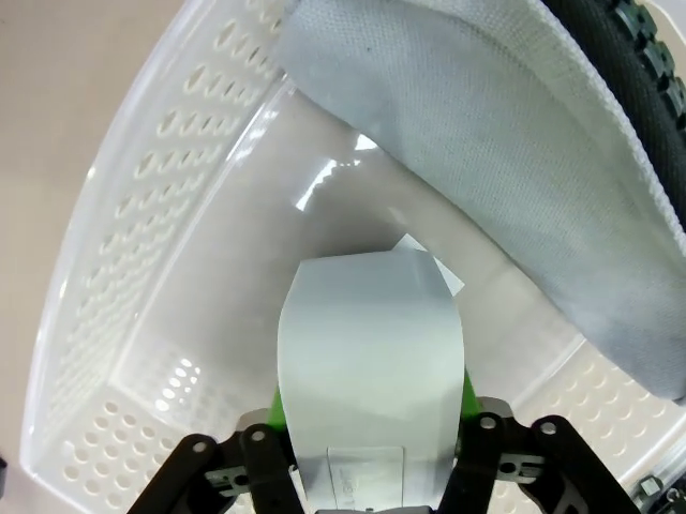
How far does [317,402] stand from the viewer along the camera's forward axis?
89mm

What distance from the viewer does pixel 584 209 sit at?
0.271 ft

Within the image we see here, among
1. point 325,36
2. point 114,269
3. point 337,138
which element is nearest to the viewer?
point 325,36

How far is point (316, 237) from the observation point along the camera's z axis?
0.153 m

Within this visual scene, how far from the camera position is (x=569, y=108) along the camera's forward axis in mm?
61

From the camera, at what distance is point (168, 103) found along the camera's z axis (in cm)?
7.7

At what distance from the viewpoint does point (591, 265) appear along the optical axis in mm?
98

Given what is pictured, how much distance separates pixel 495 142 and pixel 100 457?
7.97 inches

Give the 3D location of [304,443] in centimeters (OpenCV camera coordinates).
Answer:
(-1.0, 4.7, 9.4)

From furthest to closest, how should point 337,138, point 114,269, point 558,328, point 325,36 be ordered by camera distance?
point 558,328
point 337,138
point 114,269
point 325,36

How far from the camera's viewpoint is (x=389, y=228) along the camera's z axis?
0.152m

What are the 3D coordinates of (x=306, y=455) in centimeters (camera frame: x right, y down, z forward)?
(-1.0, 5.2, 9.5)

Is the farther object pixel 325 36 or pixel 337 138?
pixel 337 138

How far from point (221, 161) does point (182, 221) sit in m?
0.029

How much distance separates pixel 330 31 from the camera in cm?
8.0

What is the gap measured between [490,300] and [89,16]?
218mm

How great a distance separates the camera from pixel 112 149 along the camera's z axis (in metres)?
0.073

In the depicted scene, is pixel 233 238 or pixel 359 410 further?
pixel 233 238

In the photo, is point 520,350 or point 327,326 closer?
point 327,326

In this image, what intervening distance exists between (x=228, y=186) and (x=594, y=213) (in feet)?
0.410

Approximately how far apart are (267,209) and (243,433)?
84mm

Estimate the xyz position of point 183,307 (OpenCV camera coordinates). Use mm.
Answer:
(-71, 20, 163)
